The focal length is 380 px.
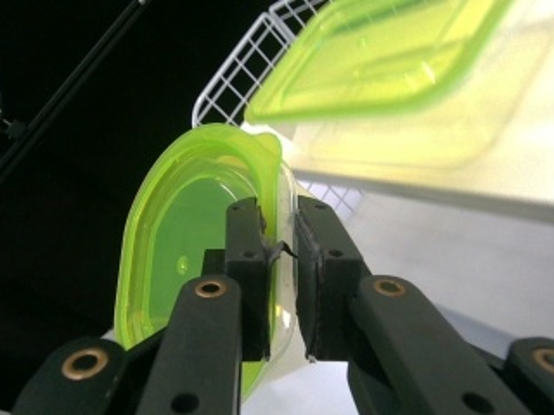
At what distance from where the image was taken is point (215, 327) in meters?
0.061

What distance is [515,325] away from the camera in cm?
29.6

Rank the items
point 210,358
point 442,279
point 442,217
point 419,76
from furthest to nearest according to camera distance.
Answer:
point 442,217 → point 442,279 → point 419,76 → point 210,358

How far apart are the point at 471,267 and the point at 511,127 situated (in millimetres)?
211

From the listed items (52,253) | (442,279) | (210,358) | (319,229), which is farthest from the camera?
(52,253)

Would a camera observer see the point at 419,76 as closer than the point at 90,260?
Yes

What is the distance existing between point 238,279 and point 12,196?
3.819ft

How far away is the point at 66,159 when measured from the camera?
1.046 meters

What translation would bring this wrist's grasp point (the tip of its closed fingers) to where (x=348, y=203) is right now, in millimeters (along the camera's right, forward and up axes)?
(90, 371, 12)

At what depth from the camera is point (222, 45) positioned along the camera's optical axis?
1.226 metres

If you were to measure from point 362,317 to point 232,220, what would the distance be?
4.3cm

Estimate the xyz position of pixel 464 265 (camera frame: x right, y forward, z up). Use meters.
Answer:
(0.165, 0.347, -0.051)

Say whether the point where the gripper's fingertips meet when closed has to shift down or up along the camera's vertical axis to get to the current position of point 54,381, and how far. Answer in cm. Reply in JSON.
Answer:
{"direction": "down", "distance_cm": 1.8}

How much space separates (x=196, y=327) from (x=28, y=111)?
1.157 m

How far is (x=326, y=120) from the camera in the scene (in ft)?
0.579

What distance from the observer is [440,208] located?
1.306 feet

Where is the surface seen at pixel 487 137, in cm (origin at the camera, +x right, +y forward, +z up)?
(8.8, 16.7, 3.0)

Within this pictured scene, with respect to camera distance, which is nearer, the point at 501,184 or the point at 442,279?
the point at 501,184

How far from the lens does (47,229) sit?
106.0 cm

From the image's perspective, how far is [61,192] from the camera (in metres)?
1.061

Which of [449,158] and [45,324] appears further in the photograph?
[45,324]

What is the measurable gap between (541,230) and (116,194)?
3.647ft

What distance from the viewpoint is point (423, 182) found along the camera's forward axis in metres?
0.177

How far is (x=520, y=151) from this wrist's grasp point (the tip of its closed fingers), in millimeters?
108

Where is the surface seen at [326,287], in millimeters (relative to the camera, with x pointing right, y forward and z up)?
(10, 79, -17)

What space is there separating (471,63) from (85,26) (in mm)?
1145

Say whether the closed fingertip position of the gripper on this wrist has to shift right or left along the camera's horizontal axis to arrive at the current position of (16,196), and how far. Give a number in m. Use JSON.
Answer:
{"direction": "left", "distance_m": 0.729}
